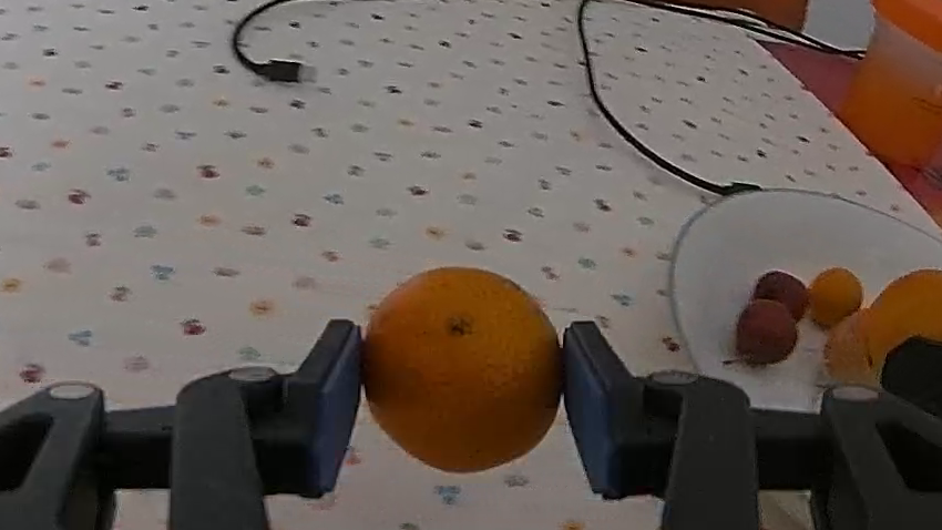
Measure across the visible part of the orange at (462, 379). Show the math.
Actual span ≈ 3.7 cm
Edges: (462, 267), (462, 474)
Span in pixels = 474 - 267 = 207 px
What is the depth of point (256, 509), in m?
0.071
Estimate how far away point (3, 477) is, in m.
0.078
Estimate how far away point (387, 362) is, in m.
0.139
